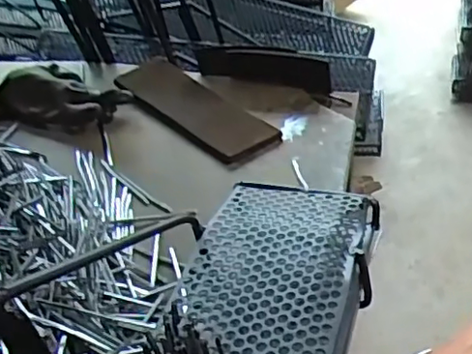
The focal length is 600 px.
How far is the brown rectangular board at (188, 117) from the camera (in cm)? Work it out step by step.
Opposite edges: (129, 70), (258, 150)
Real size: about 20.3 cm
Size in pixels = sqrt((258 - 129)^2 + (150 - 70)^2) = 152 px
Depth = focal length * real size / size in pixels = 600 * 20.3 / 152 = 80.1 cm
